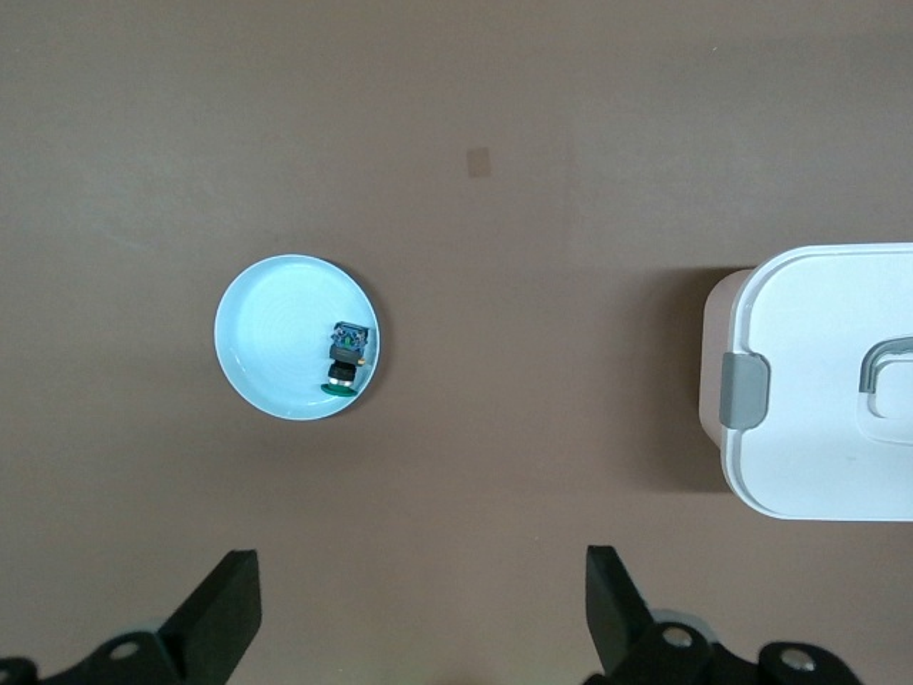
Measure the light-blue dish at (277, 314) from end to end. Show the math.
Actual size: about 18.2 cm
Edges: (214, 336), (378, 336)
Size in pixels = 378 - 214 = 164 px
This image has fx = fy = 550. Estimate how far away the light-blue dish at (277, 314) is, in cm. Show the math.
Depth = focal length * actual size / size in pixels = 550 * 18.2 / 164 = 61.0 cm
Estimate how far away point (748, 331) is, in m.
0.45
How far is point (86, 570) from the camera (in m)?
0.68
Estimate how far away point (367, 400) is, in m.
0.63
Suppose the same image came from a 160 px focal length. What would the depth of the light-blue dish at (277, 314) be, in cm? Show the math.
Depth = focal length * actual size / size in pixels = 160 * 18.2 / 164 = 17.8 cm
